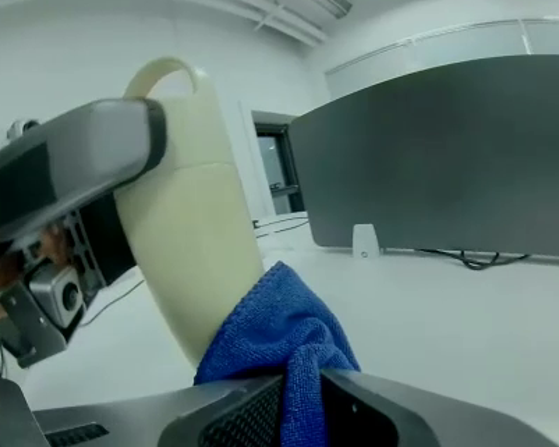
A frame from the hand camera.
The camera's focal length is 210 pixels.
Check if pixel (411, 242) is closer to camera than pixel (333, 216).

Yes

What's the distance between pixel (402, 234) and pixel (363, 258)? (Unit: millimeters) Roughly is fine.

81 millimetres

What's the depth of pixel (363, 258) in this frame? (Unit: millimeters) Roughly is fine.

348 millimetres

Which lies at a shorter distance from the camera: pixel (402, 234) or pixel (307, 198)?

Pixel (402, 234)

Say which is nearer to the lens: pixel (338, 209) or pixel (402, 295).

Pixel (402, 295)

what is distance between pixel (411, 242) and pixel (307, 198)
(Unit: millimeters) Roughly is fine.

206 millimetres

